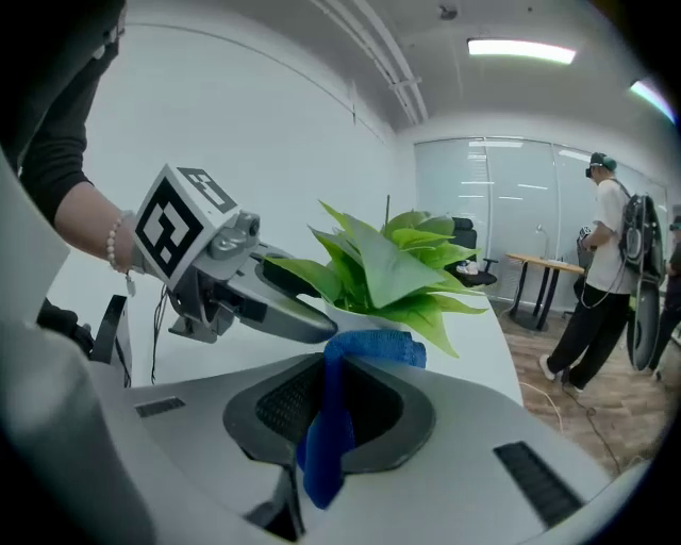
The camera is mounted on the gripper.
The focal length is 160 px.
The 3D distance between the spot at pixel (398, 169) and the spot at pixel (398, 356) comes to two thousand eight hundred thirty-two millimetres.
The vector from the spot at pixel (326, 157) to the spot at pixel (305, 333) has a length of one thousand two hundred seventy-nine millimetres.
Compared with the spot at pixel (305, 333), the spot at pixel (398, 169) is farther from the lens by two thousand eighty-eight millimetres.
Out of the spot at pixel (238, 196) and the spot at pixel (376, 200), the one further from the camera is the spot at pixel (376, 200).
Looking through the camera, the spot at pixel (326, 157) is about one thousand twenty-eight millimetres away.
For the spot at pixel (398, 356) versus the spot at pixel (346, 158), the deeper object is the spot at pixel (346, 158).
